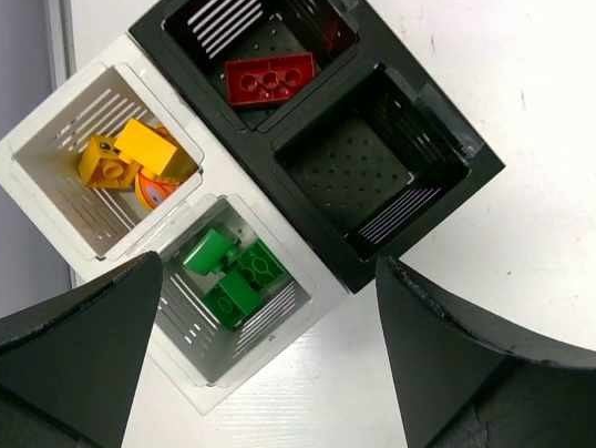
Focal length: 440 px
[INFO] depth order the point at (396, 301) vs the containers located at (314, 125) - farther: the containers located at (314, 125)
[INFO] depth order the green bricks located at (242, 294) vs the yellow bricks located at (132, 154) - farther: the green bricks
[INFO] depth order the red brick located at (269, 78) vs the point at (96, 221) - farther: the red brick located at (269, 78)
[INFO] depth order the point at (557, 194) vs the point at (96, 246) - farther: the point at (557, 194)
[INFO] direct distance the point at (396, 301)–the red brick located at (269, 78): 23 cm
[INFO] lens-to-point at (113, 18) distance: 35 cm
